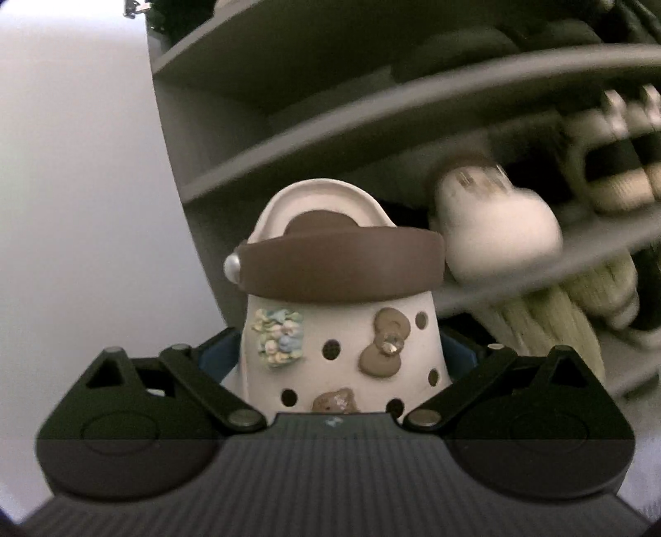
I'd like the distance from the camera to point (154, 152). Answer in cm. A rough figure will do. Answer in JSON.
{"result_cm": 23}
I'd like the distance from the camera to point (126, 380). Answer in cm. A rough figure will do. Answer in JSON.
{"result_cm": 6}
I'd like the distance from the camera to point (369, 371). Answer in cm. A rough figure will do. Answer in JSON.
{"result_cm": 9}
